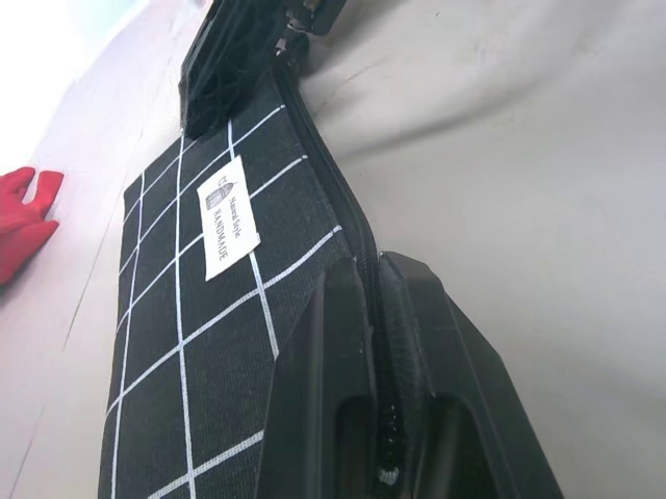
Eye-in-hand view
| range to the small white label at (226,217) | 15.4 cm |
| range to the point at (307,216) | 12.4 cm |
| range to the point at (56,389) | 24.0 cm |
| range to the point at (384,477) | 6.5 cm |
